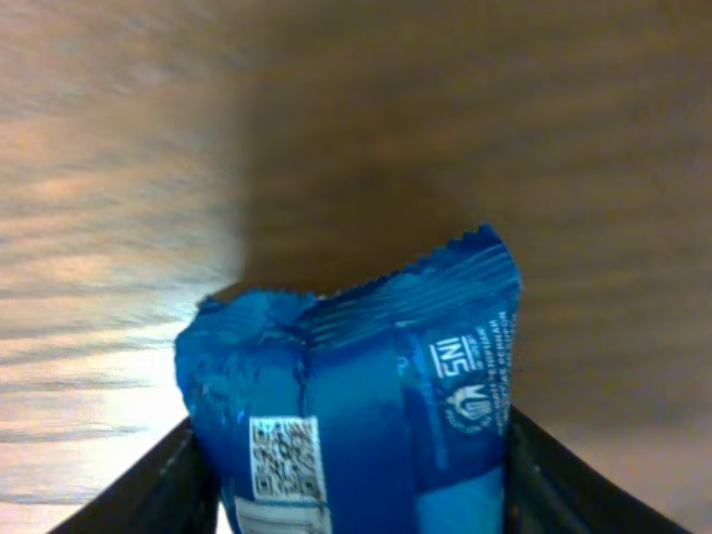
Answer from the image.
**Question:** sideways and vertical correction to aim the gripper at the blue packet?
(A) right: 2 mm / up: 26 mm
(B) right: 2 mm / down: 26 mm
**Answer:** A

